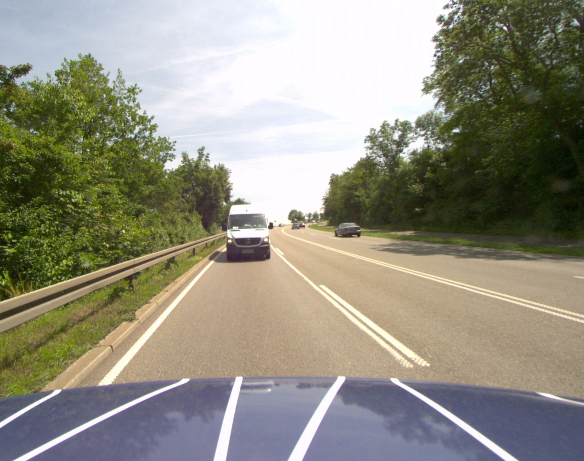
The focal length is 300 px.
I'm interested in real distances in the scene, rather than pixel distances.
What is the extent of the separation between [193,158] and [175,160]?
55.0 feet

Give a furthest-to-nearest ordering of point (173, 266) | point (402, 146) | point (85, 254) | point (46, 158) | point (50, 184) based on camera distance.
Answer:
point (402, 146)
point (173, 266)
point (85, 254)
point (50, 184)
point (46, 158)

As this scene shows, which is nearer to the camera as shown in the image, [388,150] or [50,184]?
[50,184]

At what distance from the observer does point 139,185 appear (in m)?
12.4

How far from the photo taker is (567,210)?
22937 mm

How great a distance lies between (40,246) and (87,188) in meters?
4.94

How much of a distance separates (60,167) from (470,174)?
39.9 m

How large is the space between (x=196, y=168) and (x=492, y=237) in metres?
27.2

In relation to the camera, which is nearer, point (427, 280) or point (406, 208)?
point (427, 280)

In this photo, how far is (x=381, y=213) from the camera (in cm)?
5368

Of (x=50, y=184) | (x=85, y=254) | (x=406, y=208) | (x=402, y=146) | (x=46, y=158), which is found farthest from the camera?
(x=402, y=146)

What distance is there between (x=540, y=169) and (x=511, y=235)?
4784 mm

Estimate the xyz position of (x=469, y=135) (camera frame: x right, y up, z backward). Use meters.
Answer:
(18.33, 10.23, -36.17)

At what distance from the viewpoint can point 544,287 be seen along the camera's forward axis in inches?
325

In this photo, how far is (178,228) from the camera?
1925cm

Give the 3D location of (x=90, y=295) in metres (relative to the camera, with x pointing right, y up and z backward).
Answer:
(-3.19, -1.03, -4.28)

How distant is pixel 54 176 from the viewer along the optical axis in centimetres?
640

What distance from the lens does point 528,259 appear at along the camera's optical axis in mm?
13133

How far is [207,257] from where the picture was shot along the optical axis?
14.5 meters

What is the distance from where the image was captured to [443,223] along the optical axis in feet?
113

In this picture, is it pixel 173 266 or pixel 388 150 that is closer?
pixel 173 266

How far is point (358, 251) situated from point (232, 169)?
24135 mm

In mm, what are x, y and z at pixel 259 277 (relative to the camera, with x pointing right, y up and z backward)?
(-1138, -1480, -9580)
